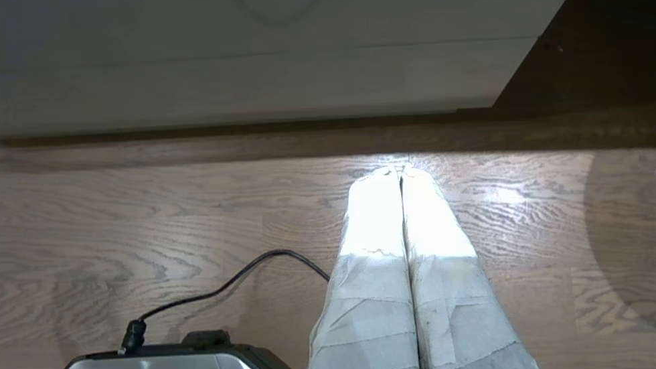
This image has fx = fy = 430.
The spot at pixel (610, 57) or the spot at pixel (0, 71), which one's closer? Use a full sentence.
Answer: In the depth comparison of the spot at pixel (0, 71) and the spot at pixel (610, 57), the closer one is the spot at pixel (0, 71).
how far away is the spot at pixel (466, 116) from the camera in this shot
Measure in inches. A rough figure will do. Use a full sentence.
Answer: The distance from the camera to the spot at pixel (466, 116) comes out to 34 inches.
which is deeper the spot at pixel (654, 210) or the spot at pixel (240, 9)
Use a full sentence.
Answer: Between the spot at pixel (654, 210) and the spot at pixel (240, 9), the greater distance from the camera belongs to the spot at pixel (654, 210).
Using depth, how far is the spot at pixel (240, 9) from the spot at pixel (0, 71)? Measure in inches. A rough figure will do. Use a full sentence.
Answer: The distance separating the spot at pixel (240, 9) and the spot at pixel (0, 71) is roughly 15 inches.
If I drew a straight line from the spot at pixel (87, 114) to the spot at pixel (654, 210), how long would it be? Measure in inches. A rough figure will do. Use a full sentence.
Answer: In the real scene, the spot at pixel (87, 114) and the spot at pixel (654, 210) are separated by 42 inches, point to point.
distance from camera to the spot at pixel (343, 157)? Measure in inches. A rough figure will do. Use a full sentence.
Answer: Looking through the camera, the spot at pixel (343, 157) is about 34 inches away.
How far do you reckon the spot at pixel (610, 57) is from the spot at pixel (343, 157)? Measure in inches. A rough figure will do. Use a full sentence.
Answer: The distance from the spot at pixel (610, 57) to the spot at pixel (343, 157) is 23 inches.
